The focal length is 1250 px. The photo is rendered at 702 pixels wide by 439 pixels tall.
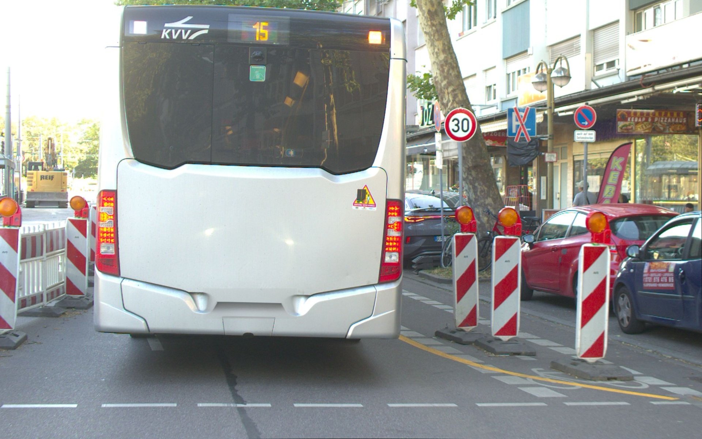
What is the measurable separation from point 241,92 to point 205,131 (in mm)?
411

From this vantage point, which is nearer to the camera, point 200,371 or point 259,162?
point 259,162

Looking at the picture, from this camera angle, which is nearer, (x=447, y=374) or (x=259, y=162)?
(x=259, y=162)

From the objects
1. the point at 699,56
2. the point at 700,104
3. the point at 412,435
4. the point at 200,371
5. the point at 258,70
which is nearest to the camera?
the point at 412,435

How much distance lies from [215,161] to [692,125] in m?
18.1

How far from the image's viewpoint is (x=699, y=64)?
73.2ft

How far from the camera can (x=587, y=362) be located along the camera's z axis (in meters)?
11.5

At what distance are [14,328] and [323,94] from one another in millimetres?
4599

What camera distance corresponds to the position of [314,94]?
9821mm

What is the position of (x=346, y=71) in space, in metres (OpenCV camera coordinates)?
(-0.02, -1.12, 9.82)

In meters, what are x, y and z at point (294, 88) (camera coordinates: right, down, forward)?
(-0.43, -0.98, 9.81)

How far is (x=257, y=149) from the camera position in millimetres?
9771

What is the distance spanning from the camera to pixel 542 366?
11.9m

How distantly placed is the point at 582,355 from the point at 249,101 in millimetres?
4977

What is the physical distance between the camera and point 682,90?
74.3ft

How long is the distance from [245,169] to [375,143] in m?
1.04

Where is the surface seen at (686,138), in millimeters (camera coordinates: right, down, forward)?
(7013, -1582, 25996)

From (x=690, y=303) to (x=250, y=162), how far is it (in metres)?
5.76

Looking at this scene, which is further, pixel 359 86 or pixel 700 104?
pixel 700 104

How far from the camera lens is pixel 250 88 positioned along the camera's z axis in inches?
385

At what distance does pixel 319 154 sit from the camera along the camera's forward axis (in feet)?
32.2

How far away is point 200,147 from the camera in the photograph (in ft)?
31.9

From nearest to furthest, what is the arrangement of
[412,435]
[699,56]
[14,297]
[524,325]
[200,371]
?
[412,435]
[200,371]
[14,297]
[524,325]
[699,56]
